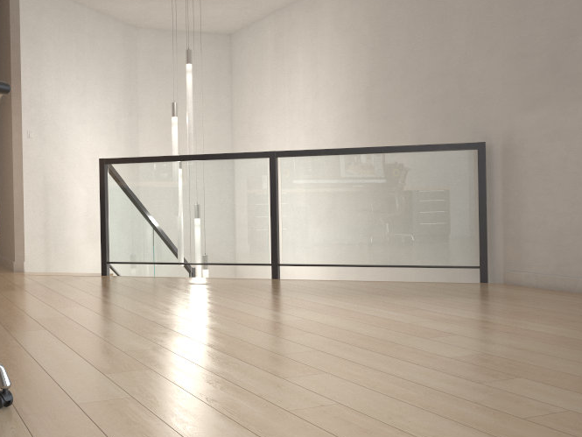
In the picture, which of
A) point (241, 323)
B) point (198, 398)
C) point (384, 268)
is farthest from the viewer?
point (384, 268)

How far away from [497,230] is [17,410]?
13.4 ft

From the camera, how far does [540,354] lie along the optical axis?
10.2ft

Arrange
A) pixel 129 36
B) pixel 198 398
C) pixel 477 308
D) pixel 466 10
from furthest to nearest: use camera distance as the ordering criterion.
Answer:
pixel 129 36, pixel 466 10, pixel 477 308, pixel 198 398

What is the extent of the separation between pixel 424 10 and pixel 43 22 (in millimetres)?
3603

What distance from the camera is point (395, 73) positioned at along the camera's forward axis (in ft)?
21.8

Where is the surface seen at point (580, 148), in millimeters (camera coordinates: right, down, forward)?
(1800, -438, 4979)

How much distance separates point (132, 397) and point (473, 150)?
12.5 ft

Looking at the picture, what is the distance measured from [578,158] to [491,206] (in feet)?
2.73

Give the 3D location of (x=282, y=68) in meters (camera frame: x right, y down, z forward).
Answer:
(-0.10, -1.64, 8.47)

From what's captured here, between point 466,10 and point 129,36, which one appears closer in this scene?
point 466,10

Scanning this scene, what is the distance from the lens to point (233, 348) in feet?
10.7

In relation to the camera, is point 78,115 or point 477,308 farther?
point 78,115

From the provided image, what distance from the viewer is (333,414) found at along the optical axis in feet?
7.43

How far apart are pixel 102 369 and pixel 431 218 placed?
3399 mm

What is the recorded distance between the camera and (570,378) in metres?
2.70

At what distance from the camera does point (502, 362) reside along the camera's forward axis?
9.70ft

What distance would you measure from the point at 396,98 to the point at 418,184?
1162 millimetres

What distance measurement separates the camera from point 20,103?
696cm

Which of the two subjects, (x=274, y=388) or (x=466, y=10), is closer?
(x=274, y=388)

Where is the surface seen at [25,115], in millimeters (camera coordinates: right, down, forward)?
(-2456, -957, 7022)

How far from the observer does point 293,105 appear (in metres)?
8.26

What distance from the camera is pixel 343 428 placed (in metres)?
2.13
